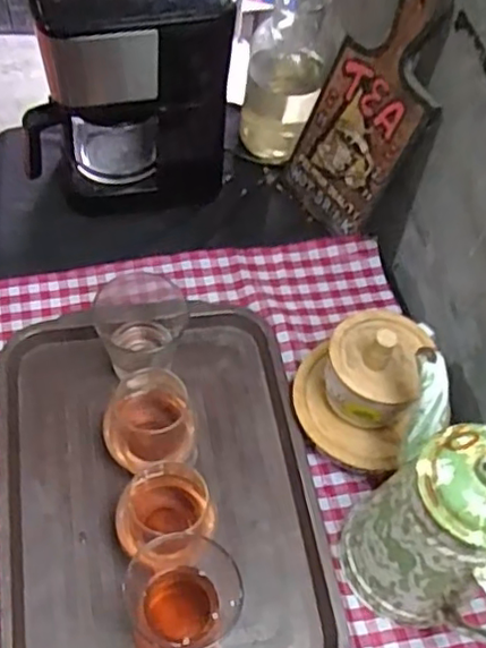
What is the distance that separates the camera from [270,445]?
714 mm

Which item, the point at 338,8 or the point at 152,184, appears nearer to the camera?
the point at 152,184

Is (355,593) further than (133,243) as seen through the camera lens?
No

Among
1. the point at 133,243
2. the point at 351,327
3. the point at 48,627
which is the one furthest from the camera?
the point at 133,243

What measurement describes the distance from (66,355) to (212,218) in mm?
269

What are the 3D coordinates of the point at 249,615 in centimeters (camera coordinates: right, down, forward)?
(0.5, 27.1, 61.9)

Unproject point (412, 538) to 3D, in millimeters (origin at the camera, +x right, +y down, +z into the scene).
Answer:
(128, 167, 532)

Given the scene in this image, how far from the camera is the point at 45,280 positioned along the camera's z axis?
79.3 centimetres

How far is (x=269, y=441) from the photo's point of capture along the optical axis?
0.717 metres

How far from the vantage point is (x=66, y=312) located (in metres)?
0.762

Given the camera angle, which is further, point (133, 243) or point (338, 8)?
point (338, 8)

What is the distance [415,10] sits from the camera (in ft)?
2.409

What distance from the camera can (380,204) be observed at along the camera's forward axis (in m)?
0.822

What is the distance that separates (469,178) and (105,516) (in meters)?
0.482

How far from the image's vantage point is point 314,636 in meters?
0.605

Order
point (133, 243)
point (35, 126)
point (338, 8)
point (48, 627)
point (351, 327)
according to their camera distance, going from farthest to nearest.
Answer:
1. point (338, 8)
2. point (133, 243)
3. point (35, 126)
4. point (351, 327)
5. point (48, 627)

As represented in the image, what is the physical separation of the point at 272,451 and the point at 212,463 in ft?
0.209

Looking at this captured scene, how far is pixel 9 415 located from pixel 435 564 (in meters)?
0.434

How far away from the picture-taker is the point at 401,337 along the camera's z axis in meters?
0.664

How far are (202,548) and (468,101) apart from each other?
489mm

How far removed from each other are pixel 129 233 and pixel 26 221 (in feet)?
0.425

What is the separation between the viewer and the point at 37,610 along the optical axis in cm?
58.9

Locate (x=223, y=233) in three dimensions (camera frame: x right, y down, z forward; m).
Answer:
(-0.028, -0.110, 0.892)
